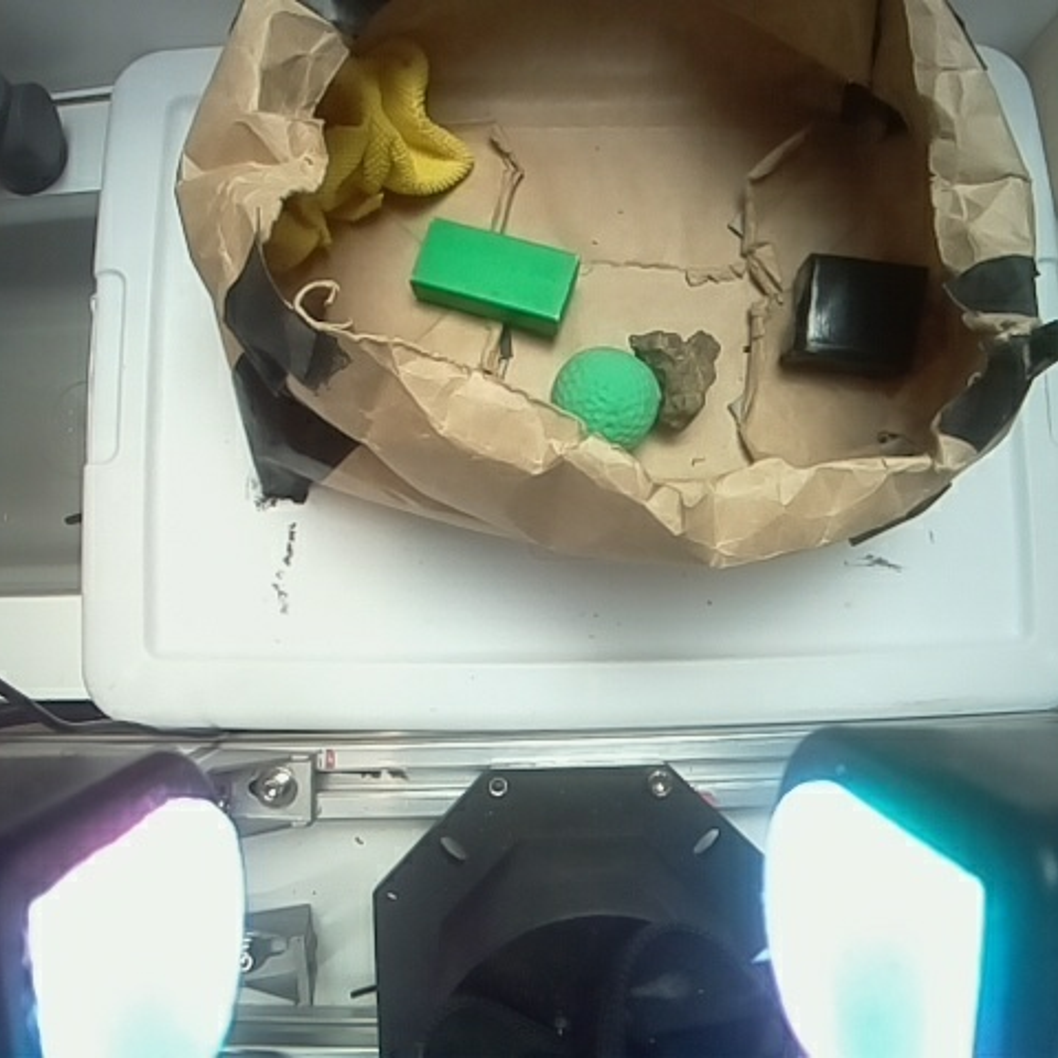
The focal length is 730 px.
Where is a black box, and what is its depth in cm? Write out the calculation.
Pixel: (856, 309)
Edge pixels: (792, 309), (919, 327)
Apparent size = sqrt((919 - 792)^2 + (327 - 309)^2) = 128 px
True size: about 4.8 cm
Distance from the camera = focal length * true size / apparent size = 730 * 4.8 / 128 = 27.4 cm
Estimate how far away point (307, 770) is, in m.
0.29
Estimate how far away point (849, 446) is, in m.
0.29
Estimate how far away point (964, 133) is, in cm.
19.8
